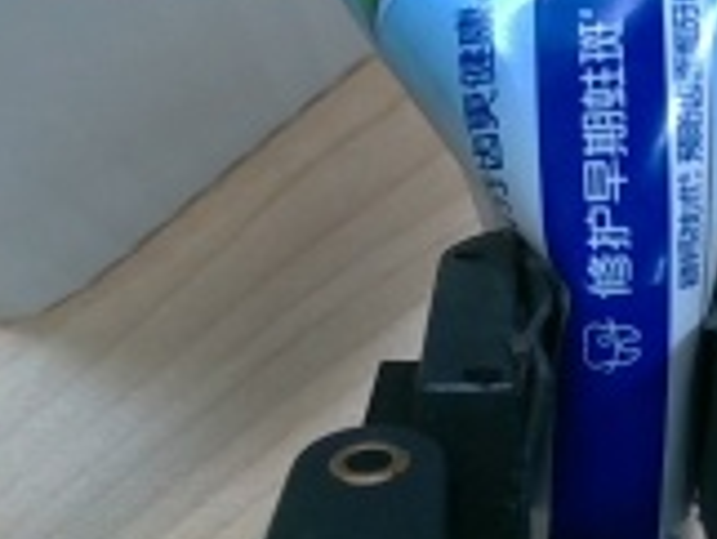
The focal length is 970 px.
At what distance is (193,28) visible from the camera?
0.17m

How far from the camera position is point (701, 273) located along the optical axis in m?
0.08

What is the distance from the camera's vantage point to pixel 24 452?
8.14 inches

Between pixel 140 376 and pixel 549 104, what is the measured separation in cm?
14.6

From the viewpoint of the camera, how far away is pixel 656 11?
0.07 m

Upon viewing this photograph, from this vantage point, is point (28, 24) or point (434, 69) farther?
point (28, 24)

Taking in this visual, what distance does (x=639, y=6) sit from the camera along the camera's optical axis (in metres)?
0.07

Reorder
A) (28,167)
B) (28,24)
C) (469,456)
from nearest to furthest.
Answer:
(469,456)
(28,24)
(28,167)

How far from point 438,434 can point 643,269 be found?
23mm

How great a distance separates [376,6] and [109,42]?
0.09 metres

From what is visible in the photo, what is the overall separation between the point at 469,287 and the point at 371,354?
11.2 cm

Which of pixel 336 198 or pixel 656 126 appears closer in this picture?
pixel 656 126

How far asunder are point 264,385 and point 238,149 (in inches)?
1.94

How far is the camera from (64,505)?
20.2 centimetres

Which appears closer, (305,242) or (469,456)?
(469,456)

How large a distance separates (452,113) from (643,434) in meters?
0.03

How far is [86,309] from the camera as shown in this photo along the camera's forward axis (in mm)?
213

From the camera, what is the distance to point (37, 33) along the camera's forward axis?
145 millimetres

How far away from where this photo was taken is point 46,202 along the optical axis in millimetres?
178

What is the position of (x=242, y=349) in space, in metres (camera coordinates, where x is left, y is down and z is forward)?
(0.023, 0.016, 0.205)

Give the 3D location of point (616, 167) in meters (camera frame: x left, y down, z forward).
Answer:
(-0.022, -0.009, 0.079)

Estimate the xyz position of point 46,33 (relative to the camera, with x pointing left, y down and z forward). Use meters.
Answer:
(0.044, -0.034, 0.146)

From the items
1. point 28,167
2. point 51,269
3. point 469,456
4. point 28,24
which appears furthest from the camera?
point 51,269
